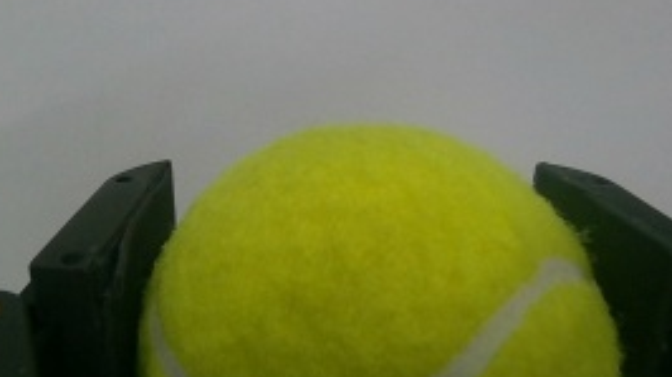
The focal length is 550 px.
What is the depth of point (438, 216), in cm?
6.8
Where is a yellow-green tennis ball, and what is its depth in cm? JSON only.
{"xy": [380, 358], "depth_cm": 6.0}
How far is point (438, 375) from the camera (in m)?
0.06
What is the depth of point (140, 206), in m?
0.09
